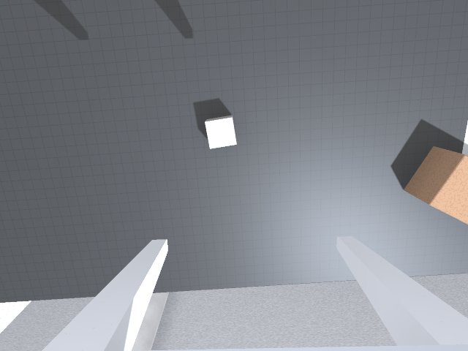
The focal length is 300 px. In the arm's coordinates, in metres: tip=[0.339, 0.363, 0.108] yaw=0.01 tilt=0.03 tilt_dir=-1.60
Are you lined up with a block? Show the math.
Block: pixel (221, 131)
Going straight down, the gripper lands at: (241, 161)
Error right in the picture ~ -0.022 m
Error up in the picture ~ 0.038 m
Picture right, in the arm's axes = (cos(yaw), sin(yaw)) = (cos(0.01), sin(0.01)) = (1.000, 0.010)
Picture up, in the arm's axes = (-sin(yaw), cos(yaw)) = (-0.010, 1.000)
Move = error right * picture right + error up * picture up = -0.022 * (1.000, 0.010) + 0.038 * (-0.010, 1.000) = (-0.022, 0.038) m
Target = tip + move = (0.339, 0.363) + (-0.022, 0.038) = (0.317, 0.401) m
Distance to move = sqrt((-0.022)**2 + 0.038**2) = 0.044 m
Lined up (within 0.02 m)? 0.044 >= 0.02, so no
